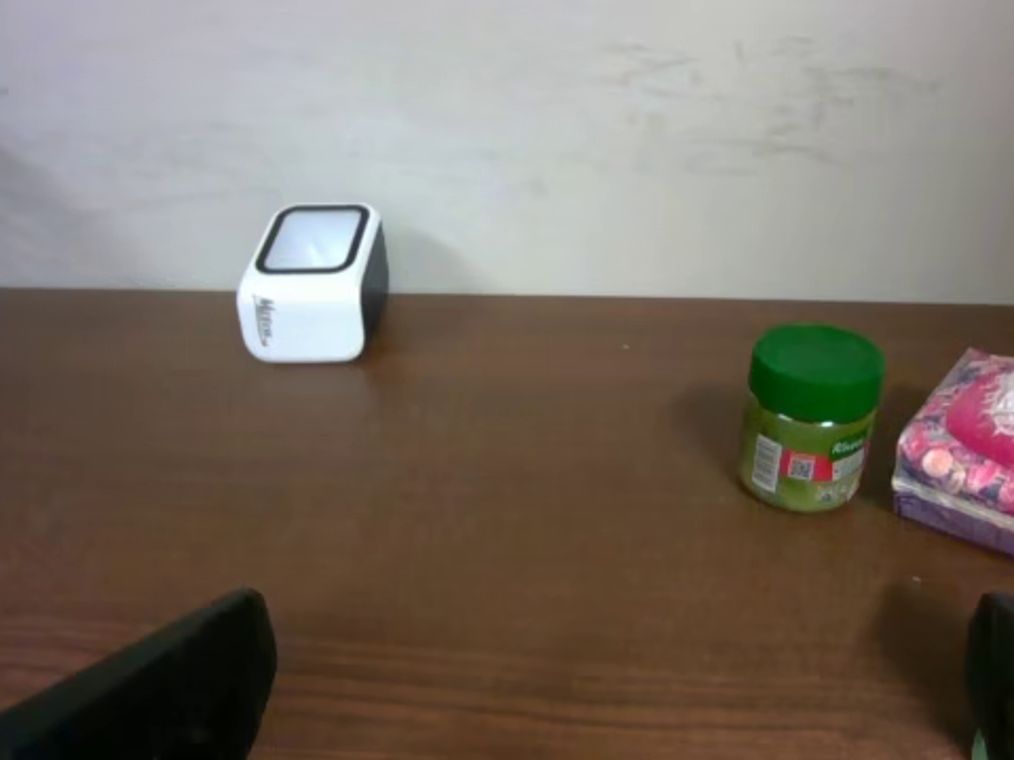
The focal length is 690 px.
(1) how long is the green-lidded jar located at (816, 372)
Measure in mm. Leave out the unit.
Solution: 98
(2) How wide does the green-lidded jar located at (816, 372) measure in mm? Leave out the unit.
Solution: 61
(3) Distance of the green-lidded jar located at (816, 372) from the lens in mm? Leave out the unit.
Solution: 332
